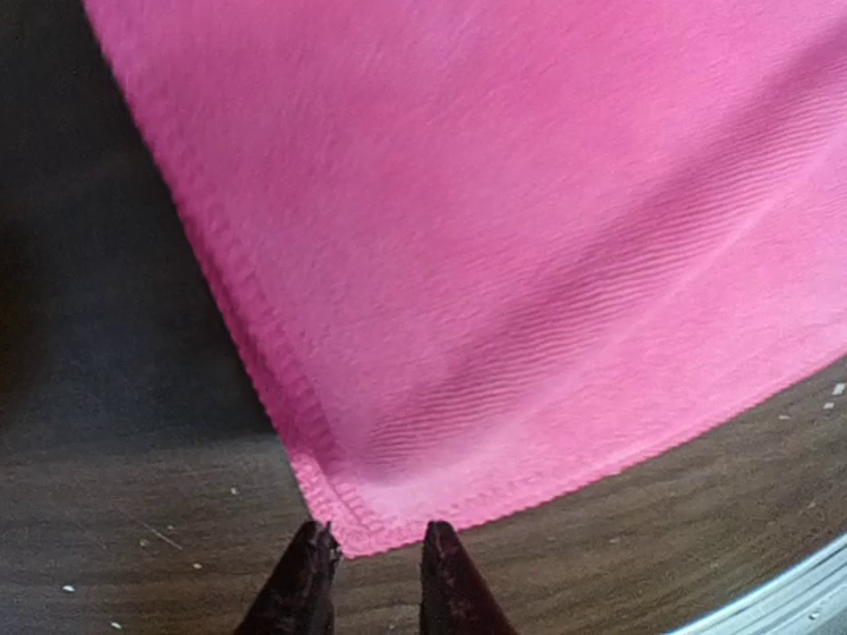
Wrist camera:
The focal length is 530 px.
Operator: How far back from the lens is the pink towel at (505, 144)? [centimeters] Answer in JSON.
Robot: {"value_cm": 9.5}
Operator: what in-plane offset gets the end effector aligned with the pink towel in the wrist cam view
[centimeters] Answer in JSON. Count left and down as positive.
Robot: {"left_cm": -2.4, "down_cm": -6.9}
